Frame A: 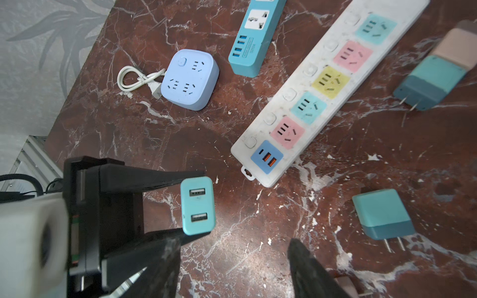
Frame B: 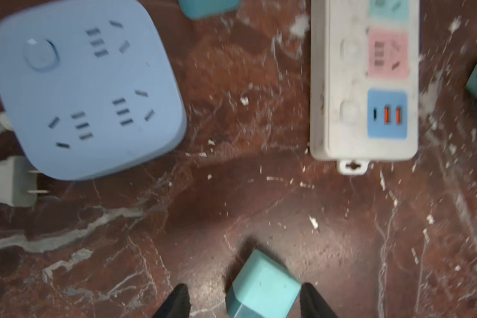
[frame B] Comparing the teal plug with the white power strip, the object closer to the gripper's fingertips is the teal plug.
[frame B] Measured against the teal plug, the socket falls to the right in the image.
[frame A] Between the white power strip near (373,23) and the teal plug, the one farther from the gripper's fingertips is the white power strip.
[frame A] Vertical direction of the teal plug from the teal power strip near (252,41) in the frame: down
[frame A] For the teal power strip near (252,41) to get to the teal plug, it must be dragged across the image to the right.
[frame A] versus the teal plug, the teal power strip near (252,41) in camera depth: farther
